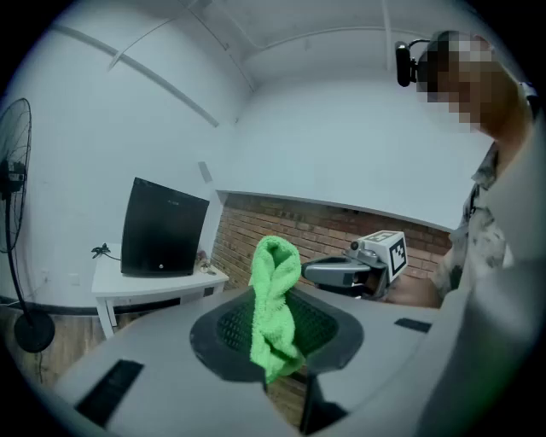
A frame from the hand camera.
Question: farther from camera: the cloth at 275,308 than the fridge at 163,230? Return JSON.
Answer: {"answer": false}

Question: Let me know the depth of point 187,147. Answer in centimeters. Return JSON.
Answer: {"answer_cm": 103.6}

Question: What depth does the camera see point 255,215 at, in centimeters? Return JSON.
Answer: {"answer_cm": 114.9}

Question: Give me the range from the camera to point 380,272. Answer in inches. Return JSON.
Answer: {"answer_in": 5.3}

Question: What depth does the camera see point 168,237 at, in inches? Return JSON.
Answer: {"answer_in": 21.9}

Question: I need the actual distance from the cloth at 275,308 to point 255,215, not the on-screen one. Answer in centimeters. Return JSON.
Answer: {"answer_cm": 107.6}

